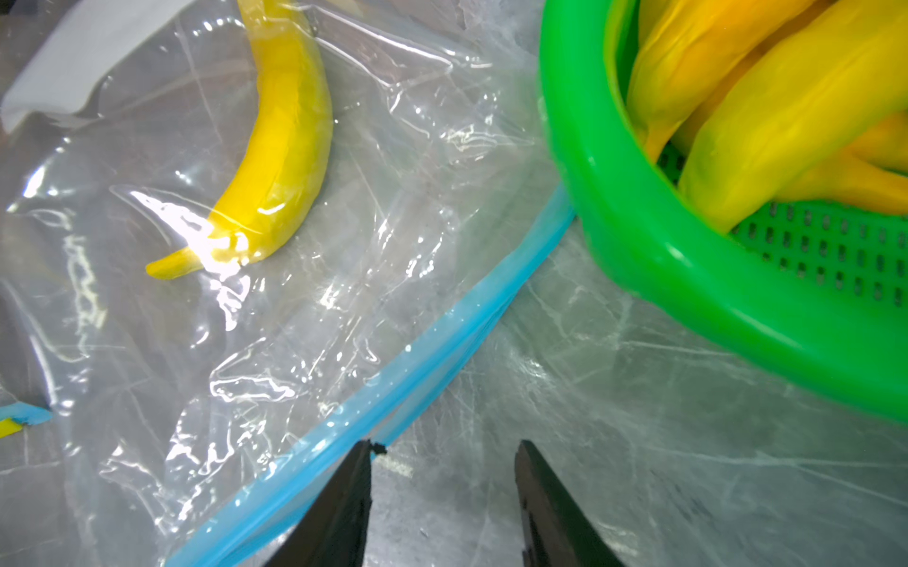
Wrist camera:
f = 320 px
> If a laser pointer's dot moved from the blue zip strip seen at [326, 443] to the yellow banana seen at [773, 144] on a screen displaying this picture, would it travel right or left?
right
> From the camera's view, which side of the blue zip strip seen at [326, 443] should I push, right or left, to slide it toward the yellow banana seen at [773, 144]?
left
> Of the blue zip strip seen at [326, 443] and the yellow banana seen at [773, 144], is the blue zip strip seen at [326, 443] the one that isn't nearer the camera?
yes
